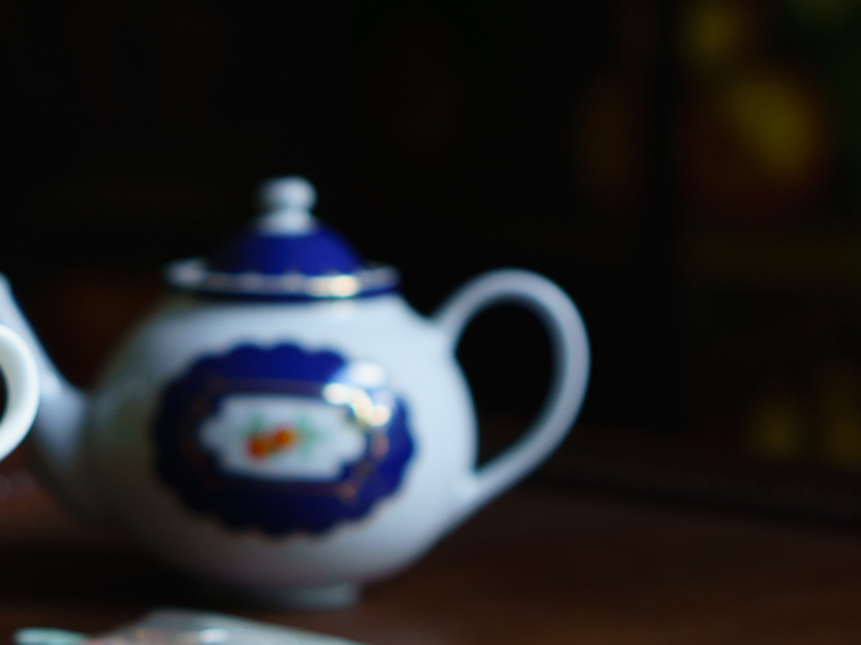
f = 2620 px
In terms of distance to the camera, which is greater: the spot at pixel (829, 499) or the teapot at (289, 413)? Probably the spot at pixel (829, 499).
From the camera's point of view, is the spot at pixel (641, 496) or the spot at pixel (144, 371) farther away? The spot at pixel (641, 496) sits farther back.
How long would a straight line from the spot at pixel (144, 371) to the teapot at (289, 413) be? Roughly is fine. The distance is about 0.05 m.
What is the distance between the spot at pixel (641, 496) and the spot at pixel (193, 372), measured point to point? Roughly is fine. That's roughly 0.28 m.
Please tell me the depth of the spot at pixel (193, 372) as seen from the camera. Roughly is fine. Close to 0.74 m.
